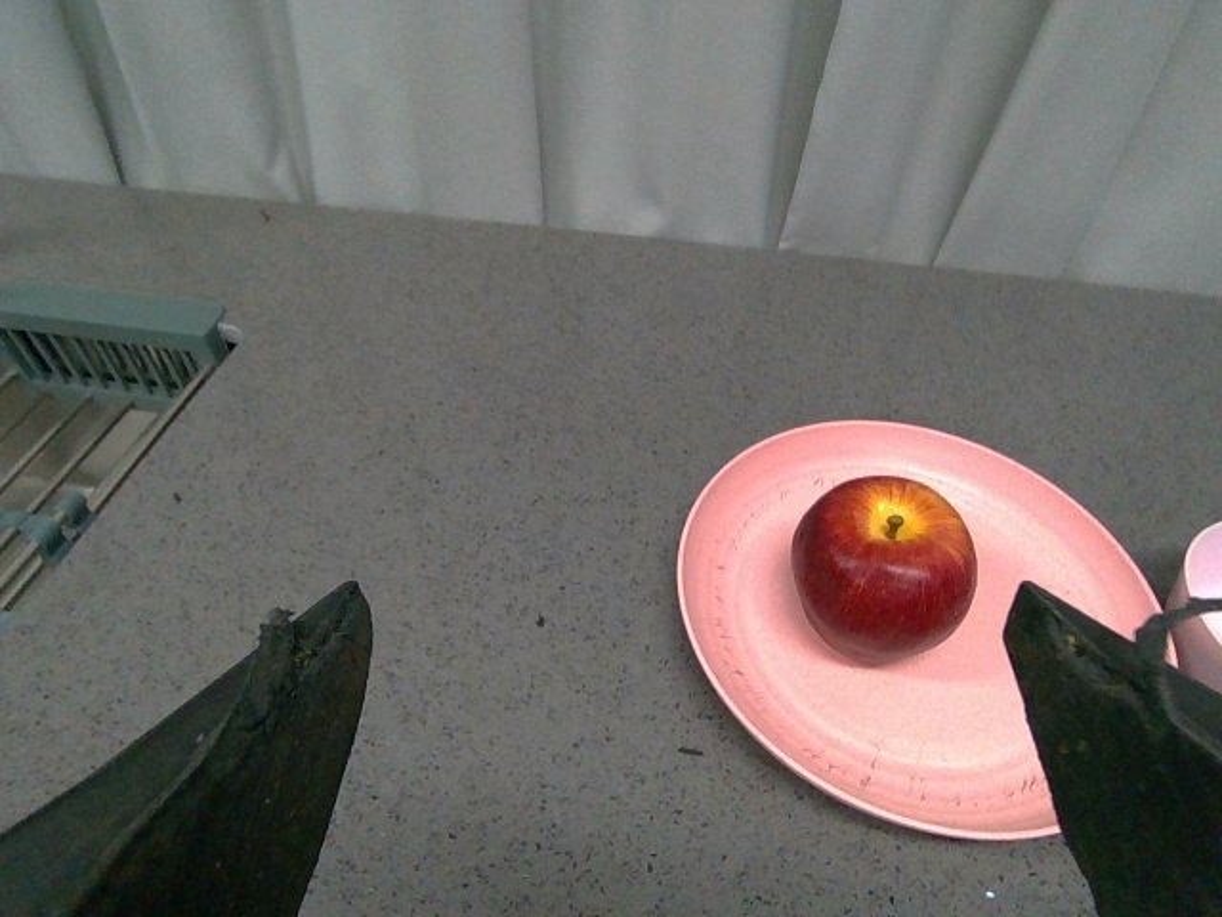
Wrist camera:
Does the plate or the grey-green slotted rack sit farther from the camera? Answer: The grey-green slotted rack
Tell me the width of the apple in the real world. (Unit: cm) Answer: 7.6 cm
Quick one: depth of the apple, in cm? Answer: 31.3 cm
